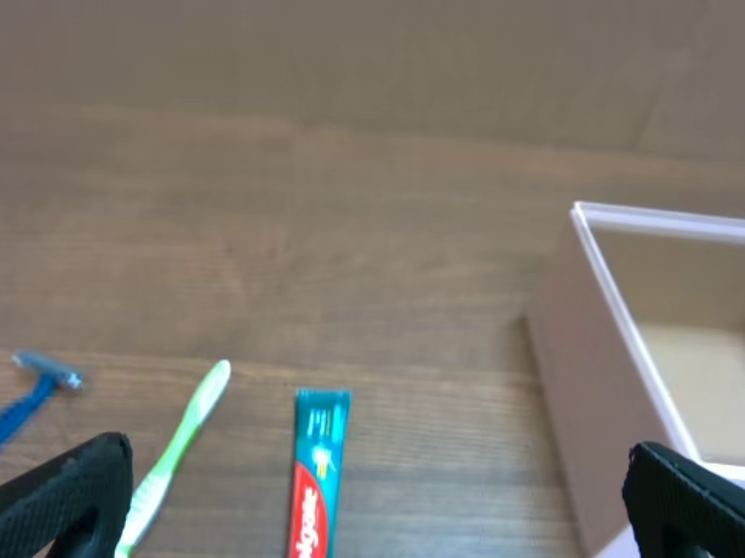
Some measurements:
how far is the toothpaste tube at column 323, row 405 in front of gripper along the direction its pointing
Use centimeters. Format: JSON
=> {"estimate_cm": 17.2}
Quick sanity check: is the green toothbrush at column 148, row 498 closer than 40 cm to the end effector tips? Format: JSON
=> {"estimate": true}
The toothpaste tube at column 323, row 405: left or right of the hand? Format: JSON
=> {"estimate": "left"}
